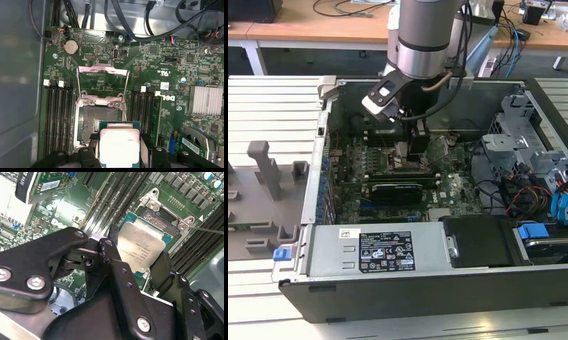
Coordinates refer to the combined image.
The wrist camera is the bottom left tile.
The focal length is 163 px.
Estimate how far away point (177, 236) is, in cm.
21.0
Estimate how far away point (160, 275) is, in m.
0.135
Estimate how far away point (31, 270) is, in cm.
6.4
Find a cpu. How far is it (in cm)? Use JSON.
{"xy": [142, 246], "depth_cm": 14.2}
